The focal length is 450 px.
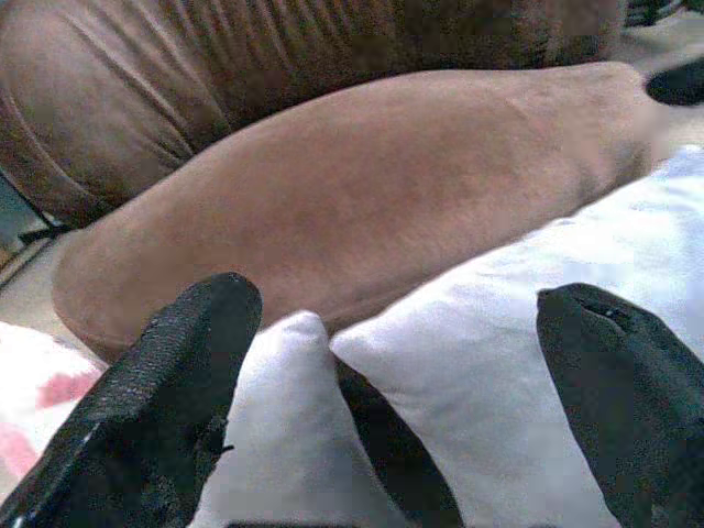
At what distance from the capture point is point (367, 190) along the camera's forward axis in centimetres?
41.3

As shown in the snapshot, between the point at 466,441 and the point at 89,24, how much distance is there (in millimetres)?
756

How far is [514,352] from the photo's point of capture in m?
0.275

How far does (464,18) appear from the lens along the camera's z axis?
615mm

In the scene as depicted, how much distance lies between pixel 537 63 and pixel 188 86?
1.758 feet

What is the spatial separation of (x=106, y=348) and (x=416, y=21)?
0.612m

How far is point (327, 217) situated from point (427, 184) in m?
0.095

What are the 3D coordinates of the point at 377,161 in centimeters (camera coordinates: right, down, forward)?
(2.2, -10.1, 44.0)

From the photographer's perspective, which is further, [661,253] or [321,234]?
[321,234]

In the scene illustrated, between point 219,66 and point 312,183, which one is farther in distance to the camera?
point 219,66

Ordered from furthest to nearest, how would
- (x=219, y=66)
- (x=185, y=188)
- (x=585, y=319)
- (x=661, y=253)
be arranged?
(x=219, y=66) → (x=185, y=188) → (x=661, y=253) → (x=585, y=319)

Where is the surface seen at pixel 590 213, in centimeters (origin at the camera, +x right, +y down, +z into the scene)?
(16.1, -3.4, 30.5)

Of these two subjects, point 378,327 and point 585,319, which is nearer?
point 585,319

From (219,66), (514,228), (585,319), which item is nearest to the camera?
(585,319)

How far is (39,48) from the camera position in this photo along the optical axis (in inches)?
24.09

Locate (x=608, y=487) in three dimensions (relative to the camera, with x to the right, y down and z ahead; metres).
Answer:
(0.044, 0.039, 0.078)

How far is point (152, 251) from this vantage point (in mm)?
467

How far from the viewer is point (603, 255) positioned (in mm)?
281

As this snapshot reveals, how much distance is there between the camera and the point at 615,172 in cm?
39.8

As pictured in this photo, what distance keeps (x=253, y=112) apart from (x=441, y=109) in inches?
16.31

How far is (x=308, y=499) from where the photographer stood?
31.6cm

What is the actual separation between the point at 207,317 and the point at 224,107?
77.8 centimetres

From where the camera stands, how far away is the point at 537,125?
16.92 inches
